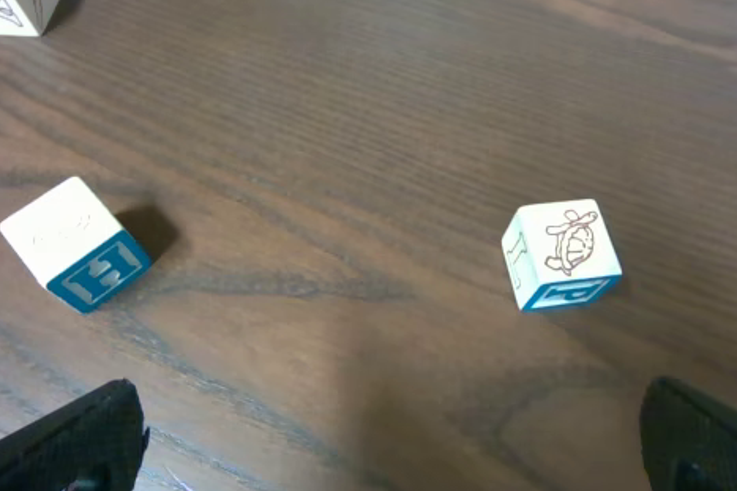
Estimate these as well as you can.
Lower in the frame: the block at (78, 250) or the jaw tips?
the jaw tips
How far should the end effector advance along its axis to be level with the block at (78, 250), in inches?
3.0
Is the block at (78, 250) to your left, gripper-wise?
yes
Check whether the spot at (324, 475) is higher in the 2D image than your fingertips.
no
